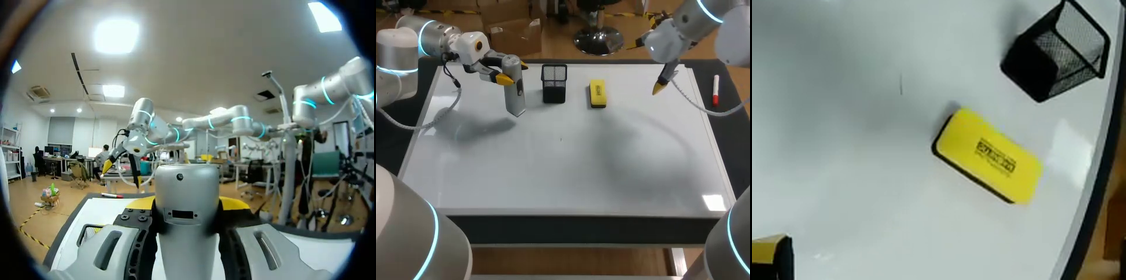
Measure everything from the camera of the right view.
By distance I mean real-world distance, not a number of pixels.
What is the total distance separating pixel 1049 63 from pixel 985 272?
0.740 ft

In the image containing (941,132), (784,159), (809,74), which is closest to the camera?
(784,159)

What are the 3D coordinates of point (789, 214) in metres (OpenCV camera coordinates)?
(-0.126, 0.065, 0.216)

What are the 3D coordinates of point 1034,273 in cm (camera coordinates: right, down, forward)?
(10.3, 15.1, 28.6)

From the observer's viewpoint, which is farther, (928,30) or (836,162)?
(928,30)

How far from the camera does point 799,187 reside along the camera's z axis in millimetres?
224

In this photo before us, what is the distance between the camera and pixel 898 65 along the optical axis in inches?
11.10

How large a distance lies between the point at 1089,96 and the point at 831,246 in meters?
0.383

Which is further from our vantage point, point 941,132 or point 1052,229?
point 1052,229

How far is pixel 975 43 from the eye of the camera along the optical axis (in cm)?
32.4

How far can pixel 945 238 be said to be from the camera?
0.859 ft

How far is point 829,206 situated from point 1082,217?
294 mm

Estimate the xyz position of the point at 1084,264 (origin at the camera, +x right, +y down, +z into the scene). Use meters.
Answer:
(0.744, 0.669, 1.286)

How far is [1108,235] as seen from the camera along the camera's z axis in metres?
1.351

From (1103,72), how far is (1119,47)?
0.960 feet

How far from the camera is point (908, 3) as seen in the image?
302 mm

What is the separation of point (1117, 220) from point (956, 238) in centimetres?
147.1

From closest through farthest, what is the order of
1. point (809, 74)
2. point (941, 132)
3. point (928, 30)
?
point (809, 74)
point (941, 132)
point (928, 30)

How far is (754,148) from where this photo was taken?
215 millimetres

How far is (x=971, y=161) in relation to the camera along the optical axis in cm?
26.3

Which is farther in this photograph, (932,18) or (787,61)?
(932,18)

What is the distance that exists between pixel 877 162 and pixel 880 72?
0.289ft

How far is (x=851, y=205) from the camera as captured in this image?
23.8cm
